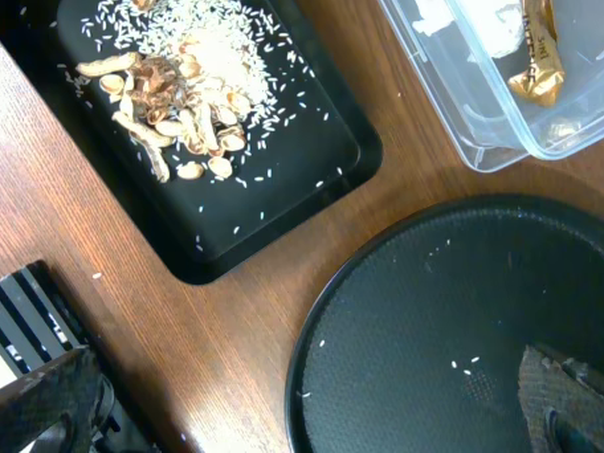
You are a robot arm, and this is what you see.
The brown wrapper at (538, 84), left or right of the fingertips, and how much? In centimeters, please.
17.8 cm right
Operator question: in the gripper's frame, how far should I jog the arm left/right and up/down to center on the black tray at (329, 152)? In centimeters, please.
1.3 cm right / 3.8 cm down
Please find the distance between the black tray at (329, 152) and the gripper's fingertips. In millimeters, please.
approximately 276 mm
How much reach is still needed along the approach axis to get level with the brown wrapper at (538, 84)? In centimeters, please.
approximately 28.1 cm
